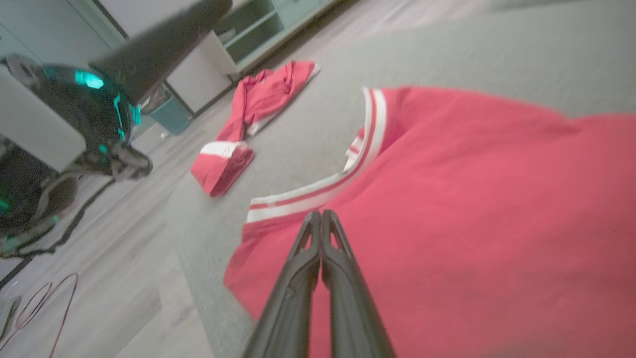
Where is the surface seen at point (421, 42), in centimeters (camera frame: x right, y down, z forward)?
(12.8, -19.4, 29.8)

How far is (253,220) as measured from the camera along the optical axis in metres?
0.168

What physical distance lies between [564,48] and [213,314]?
0.349 meters

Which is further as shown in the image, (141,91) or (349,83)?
(349,83)

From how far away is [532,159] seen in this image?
4.50 inches

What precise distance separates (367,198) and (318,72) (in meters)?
0.338

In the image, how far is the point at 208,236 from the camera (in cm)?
26.5

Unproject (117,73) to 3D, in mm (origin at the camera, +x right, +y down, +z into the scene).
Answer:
(-95, -59, 111)

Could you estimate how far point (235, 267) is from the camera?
6.33 inches

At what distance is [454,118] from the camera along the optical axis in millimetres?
143

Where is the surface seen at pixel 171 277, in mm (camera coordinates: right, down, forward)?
(-527, 281, 870)

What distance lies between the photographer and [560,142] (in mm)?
114

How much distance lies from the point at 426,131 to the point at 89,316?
54.31 inches

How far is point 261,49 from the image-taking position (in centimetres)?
196.2

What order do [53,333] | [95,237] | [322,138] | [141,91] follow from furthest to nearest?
[95,237]
[53,333]
[322,138]
[141,91]

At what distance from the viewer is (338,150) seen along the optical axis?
0.225 meters

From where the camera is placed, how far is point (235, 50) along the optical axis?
1.912 m

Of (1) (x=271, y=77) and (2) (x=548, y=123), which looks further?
(1) (x=271, y=77)

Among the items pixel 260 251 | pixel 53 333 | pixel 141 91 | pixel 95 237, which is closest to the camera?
pixel 141 91

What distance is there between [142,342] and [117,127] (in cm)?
88.7

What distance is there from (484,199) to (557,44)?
0.593ft

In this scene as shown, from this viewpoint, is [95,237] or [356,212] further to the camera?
[95,237]

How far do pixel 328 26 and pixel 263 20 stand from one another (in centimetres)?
60.8
